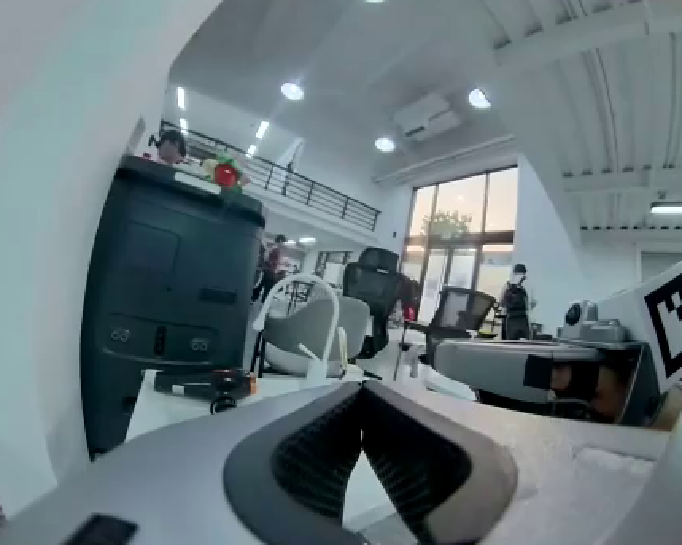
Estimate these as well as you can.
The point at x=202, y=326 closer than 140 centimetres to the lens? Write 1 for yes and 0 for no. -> 1
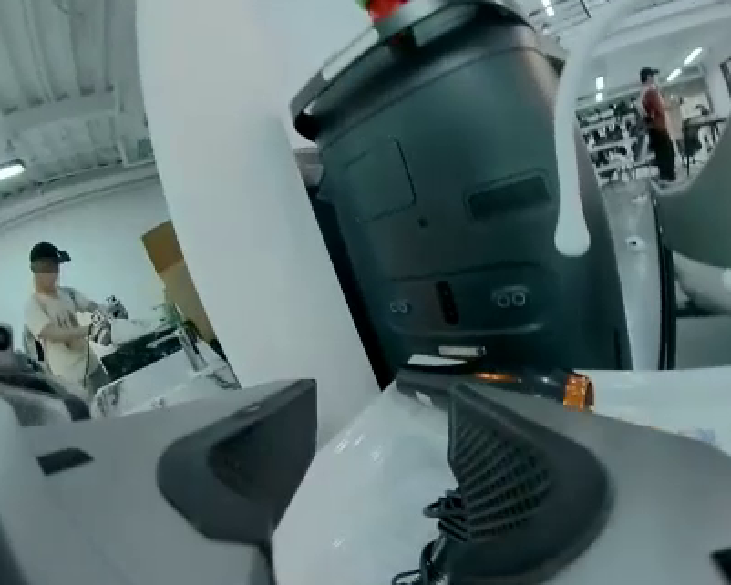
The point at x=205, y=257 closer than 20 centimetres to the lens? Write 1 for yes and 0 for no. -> 0
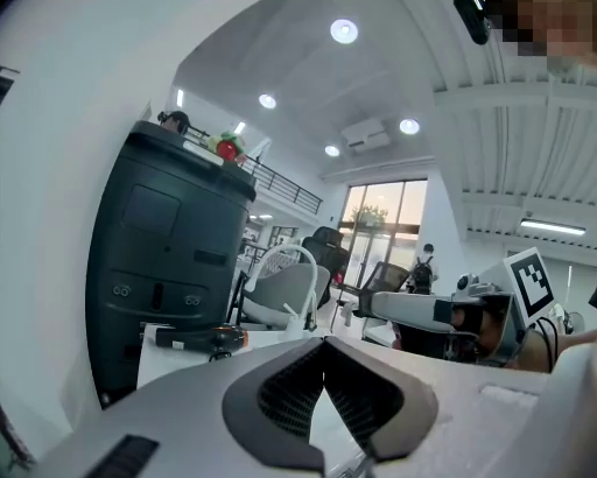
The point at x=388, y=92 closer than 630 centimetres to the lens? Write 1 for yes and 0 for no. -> 1
